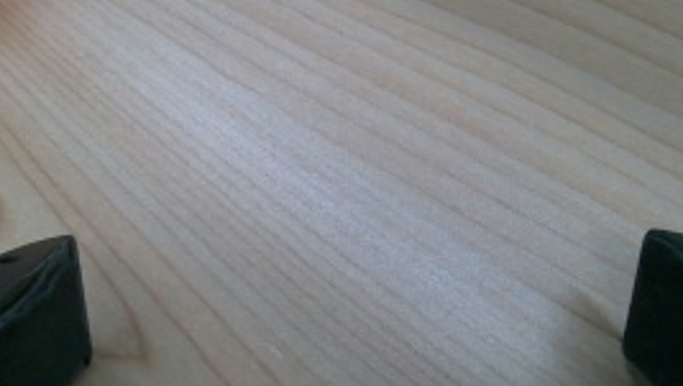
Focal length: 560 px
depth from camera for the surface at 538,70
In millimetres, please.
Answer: 130 mm
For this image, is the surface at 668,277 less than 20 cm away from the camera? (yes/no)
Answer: yes
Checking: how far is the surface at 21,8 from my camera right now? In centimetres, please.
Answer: 13.2 cm
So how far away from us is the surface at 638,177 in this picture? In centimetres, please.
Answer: 11.8 cm
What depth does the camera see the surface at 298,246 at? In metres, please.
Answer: 0.108 m
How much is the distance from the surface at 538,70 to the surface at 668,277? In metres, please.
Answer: 0.064 m
